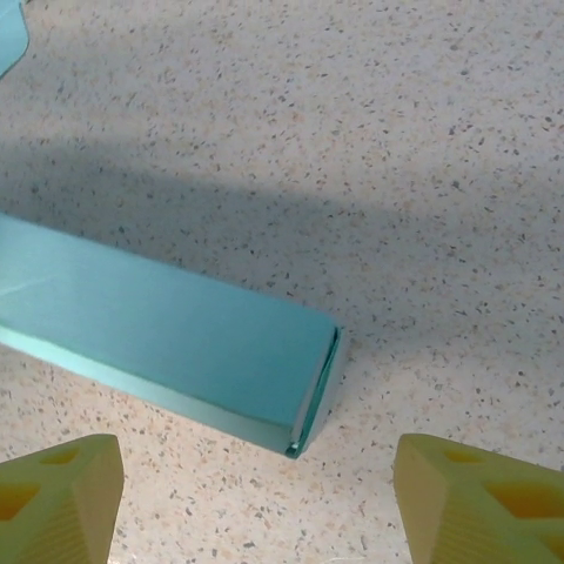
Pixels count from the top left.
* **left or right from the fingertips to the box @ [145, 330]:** left
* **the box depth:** 14 cm
